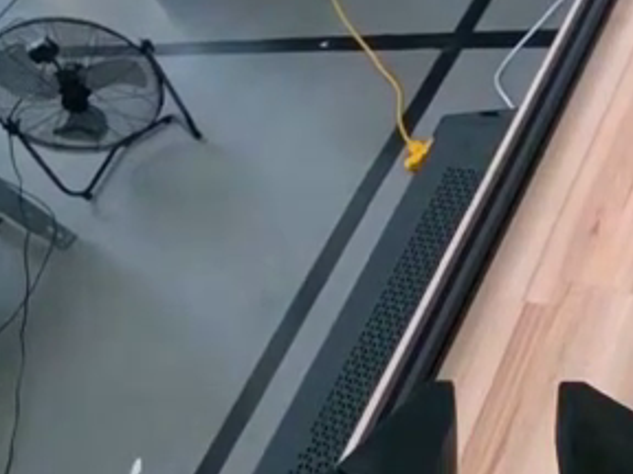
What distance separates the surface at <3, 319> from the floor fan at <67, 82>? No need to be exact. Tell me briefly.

~83 cm

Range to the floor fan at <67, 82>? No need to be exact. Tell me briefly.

About 252 cm from the camera.

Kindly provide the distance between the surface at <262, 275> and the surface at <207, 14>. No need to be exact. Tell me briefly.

Best guess: 159 cm.

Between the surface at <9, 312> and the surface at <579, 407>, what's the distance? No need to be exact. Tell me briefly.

Looks like 277 cm.

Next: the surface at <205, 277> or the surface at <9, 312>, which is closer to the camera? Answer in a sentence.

The surface at <205, 277> is closest.

